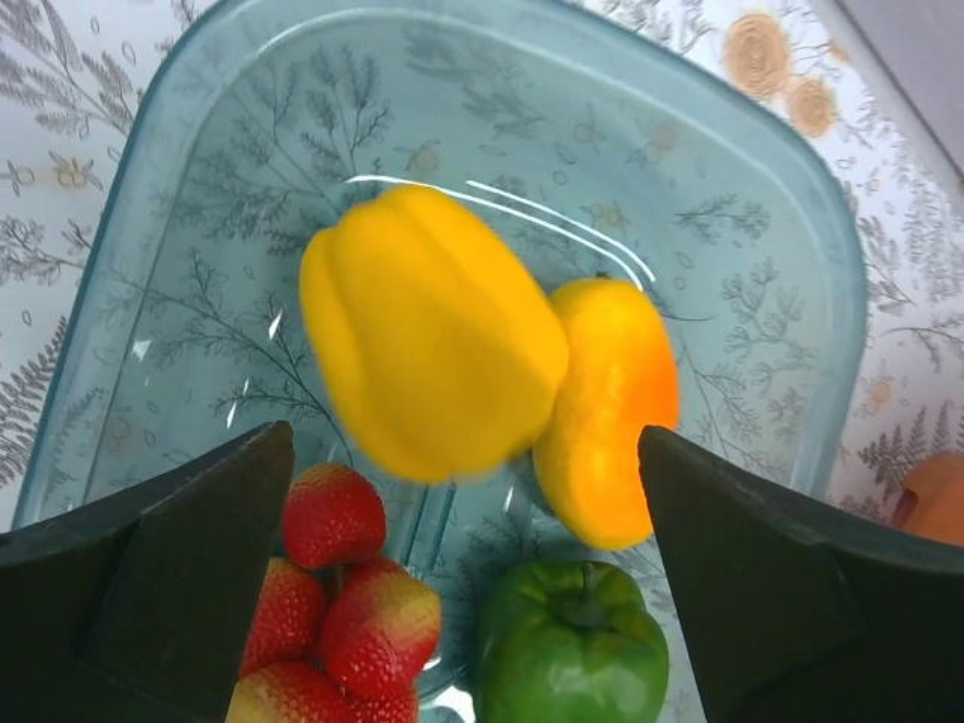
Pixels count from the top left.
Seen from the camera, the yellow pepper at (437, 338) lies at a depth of 17.2 cm.
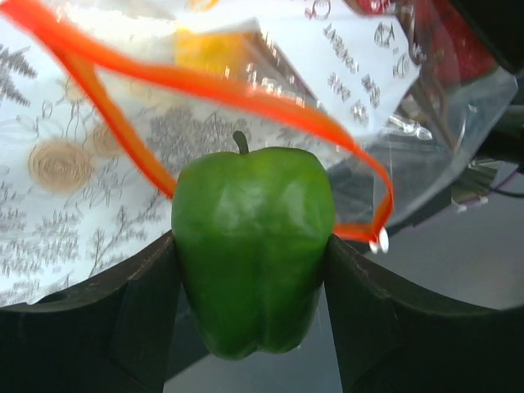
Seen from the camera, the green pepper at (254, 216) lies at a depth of 11.7 cm.
